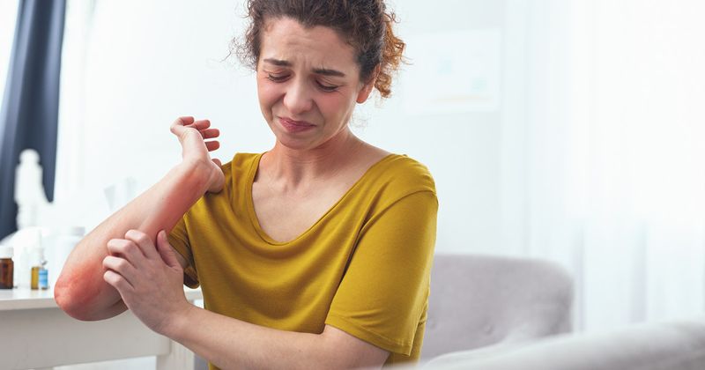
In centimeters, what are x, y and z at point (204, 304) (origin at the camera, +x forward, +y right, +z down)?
(132, -24, 20)

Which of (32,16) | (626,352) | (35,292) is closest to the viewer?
(626,352)

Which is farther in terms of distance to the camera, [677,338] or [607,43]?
[607,43]

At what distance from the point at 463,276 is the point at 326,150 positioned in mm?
951

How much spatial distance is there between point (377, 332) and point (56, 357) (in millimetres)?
897

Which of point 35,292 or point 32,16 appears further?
point 32,16

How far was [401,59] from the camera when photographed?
4.66ft

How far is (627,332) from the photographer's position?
0.43m

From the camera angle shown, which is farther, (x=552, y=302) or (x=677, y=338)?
(x=552, y=302)

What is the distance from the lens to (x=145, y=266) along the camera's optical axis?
3.79 feet

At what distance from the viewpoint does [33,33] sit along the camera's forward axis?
326cm

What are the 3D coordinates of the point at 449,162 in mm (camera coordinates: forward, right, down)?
(3137, 380, -88)

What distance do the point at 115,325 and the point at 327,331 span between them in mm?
862

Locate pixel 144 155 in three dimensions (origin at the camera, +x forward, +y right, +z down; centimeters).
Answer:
(349, -91, -13)

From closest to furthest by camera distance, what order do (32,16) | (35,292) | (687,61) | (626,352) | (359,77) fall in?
(626,352) → (359,77) → (35,292) → (687,61) → (32,16)

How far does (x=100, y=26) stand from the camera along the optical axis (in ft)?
11.7

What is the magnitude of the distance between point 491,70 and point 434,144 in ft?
1.19

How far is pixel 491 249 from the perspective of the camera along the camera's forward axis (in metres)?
3.08

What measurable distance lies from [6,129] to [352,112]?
7.72 feet

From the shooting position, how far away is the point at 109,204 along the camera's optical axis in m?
2.67

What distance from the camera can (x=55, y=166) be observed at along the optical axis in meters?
3.39

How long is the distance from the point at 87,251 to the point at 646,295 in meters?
2.14

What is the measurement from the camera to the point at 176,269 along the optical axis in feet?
3.92
